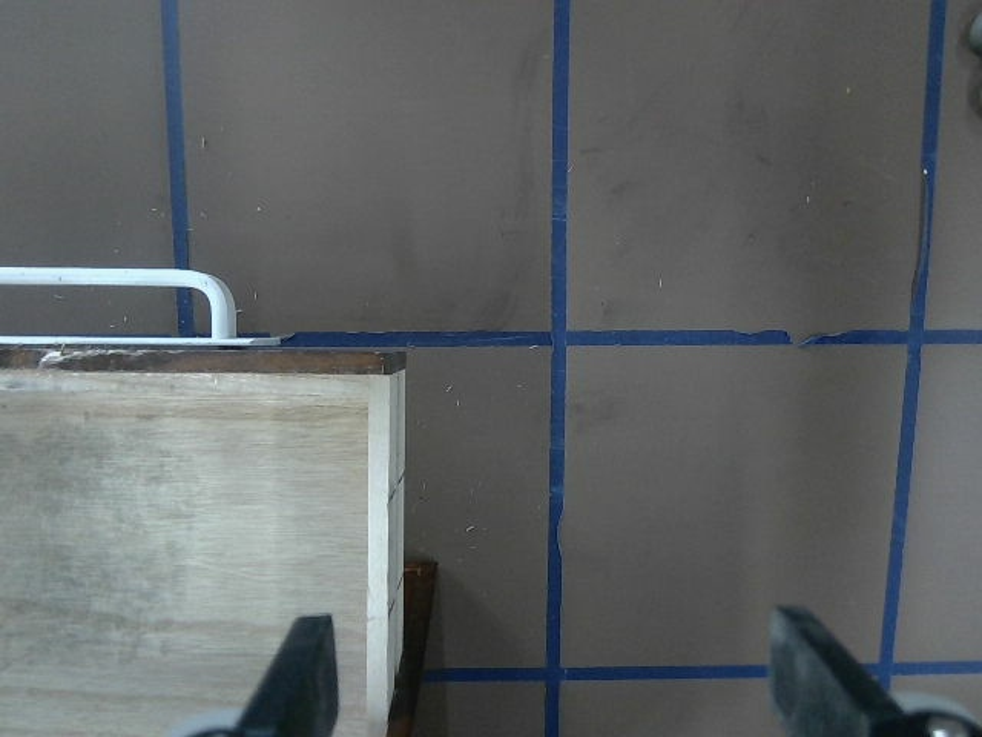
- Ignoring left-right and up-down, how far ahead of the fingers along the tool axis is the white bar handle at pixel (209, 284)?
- Approximately 16.5 cm.
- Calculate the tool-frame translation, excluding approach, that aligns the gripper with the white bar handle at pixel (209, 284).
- Shift 14.0 cm to the left and 7.9 cm up.
